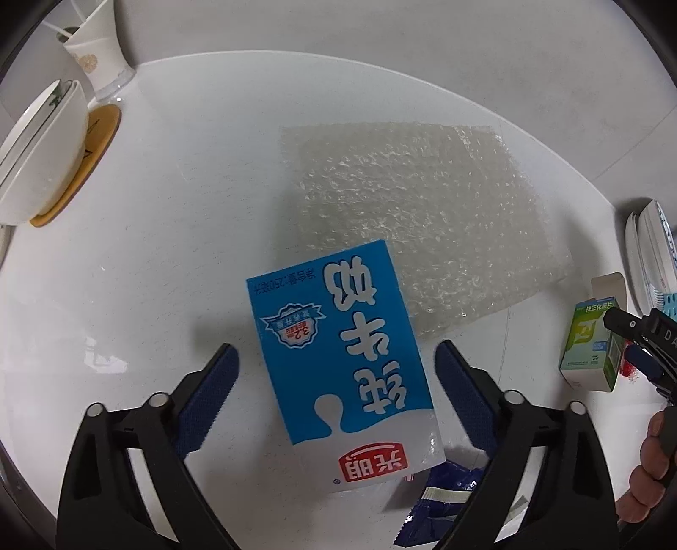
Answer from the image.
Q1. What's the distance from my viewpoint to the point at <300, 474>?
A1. Roughly 4.9 in.

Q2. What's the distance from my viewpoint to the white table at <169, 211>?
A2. Roughly 6.3 in.

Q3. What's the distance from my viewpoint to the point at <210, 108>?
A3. Roughly 7.5 in.

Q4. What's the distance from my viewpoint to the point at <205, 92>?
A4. Roughly 7.8 in.

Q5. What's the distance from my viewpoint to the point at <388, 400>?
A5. Roughly 3.7 in.

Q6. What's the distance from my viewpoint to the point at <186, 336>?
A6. Roughly 5.5 in.

